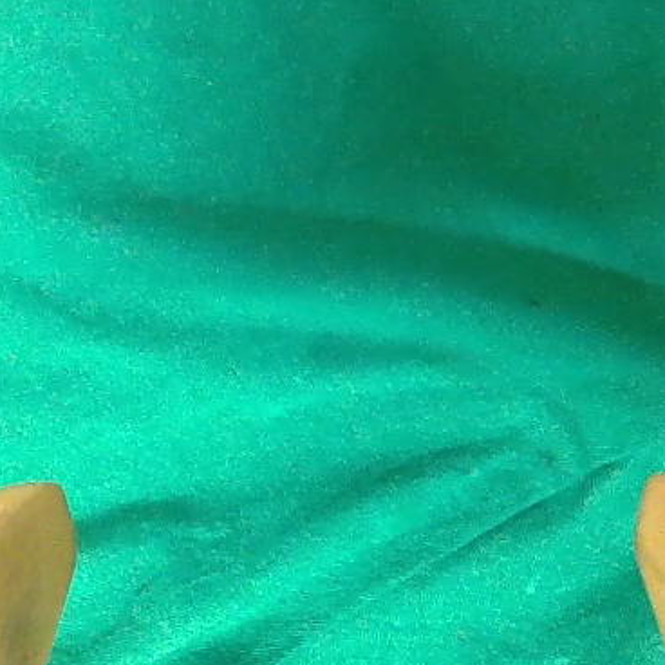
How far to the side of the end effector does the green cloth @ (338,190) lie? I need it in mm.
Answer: 2 mm to the left
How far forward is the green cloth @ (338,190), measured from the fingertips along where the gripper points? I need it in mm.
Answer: 76 mm
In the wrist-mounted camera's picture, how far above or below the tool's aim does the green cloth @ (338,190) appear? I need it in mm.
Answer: 17 mm up
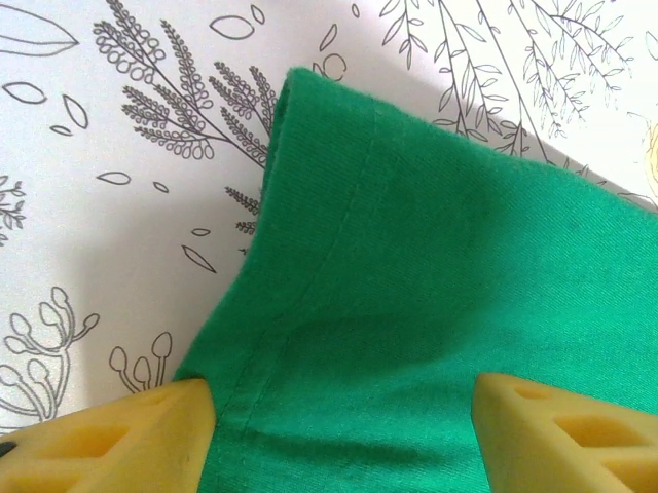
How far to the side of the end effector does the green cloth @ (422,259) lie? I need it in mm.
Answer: 20 mm to the right
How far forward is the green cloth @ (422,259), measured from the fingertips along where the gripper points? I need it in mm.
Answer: 17 mm
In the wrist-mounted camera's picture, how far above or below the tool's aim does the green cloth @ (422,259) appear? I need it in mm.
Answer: 27 mm up
